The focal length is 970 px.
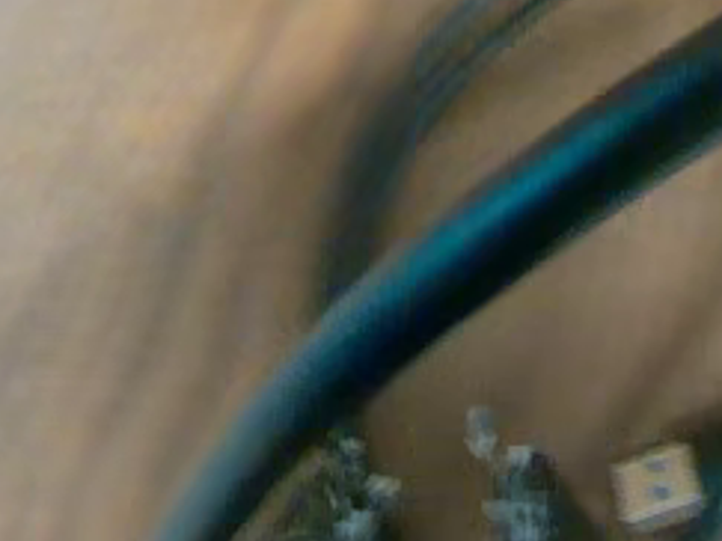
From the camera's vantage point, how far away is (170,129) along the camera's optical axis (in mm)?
246

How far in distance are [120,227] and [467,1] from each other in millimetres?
101

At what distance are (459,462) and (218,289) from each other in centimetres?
7.1

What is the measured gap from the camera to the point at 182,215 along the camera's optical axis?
233 millimetres

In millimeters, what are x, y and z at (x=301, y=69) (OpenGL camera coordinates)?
(-14, 49, -233)

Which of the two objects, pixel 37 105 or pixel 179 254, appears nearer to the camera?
pixel 179 254

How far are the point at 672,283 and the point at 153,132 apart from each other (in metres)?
0.139

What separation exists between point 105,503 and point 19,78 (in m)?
0.134

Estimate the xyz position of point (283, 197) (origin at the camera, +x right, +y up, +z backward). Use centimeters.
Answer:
(-1.7, 1.7, -22.1)

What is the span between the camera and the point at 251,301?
0.215 m

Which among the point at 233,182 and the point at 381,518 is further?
the point at 233,182

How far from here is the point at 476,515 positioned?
175mm

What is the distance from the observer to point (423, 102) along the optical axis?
212 mm

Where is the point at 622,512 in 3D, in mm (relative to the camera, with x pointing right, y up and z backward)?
(44, -40, -163)

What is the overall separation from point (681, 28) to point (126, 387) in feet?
0.470

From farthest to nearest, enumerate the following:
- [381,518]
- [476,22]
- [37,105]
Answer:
[37,105]
[476,22]
[381,518]

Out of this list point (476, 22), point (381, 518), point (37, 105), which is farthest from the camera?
point (37, 105)

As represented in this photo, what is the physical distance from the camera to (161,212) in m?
0.237

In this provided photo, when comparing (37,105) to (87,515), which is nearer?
(87,515)

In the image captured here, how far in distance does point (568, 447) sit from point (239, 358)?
7.5cm

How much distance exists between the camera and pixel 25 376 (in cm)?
23.9

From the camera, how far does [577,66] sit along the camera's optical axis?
0.197 m

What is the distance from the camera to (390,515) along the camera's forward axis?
18.2 centimetres
